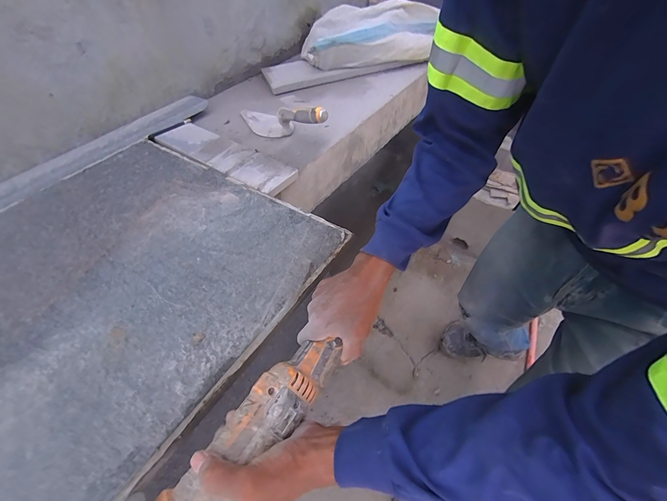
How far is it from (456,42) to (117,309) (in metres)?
0.521

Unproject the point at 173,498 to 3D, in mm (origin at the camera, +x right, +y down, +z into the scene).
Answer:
(-141, 219, 266)

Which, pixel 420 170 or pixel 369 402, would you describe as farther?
pixel 369 402

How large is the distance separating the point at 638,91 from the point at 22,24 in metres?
0.929

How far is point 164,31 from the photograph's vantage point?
0.752 m

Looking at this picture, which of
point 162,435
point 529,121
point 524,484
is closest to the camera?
point 524,484

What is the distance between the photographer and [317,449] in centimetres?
28.0

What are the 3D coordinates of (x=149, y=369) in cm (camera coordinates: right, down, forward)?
(-21.7, 14.1, 35.6)

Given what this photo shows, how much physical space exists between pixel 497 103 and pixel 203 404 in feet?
1.505

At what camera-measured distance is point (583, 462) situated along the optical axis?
0.205 m

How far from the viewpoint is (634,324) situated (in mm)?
362

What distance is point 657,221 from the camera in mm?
193

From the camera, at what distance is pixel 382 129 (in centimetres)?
87.4

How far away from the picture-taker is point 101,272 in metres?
0.455

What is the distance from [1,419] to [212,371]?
226 millimetres

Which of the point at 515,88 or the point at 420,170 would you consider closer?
the point at 515,88

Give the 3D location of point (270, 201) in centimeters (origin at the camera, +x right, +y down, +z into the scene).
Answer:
(-11.5, -9.0, 54.8)

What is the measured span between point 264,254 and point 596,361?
472mm

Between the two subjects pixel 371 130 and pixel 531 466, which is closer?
pixel 531 466

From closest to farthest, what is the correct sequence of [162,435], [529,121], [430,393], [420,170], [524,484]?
[524,484] < [529,121] < [162,435] < [420,170] < [430,393]

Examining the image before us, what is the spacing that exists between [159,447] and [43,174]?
25.20 inches

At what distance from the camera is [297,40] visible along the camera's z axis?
1.083 m

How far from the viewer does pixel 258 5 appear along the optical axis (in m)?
0.942
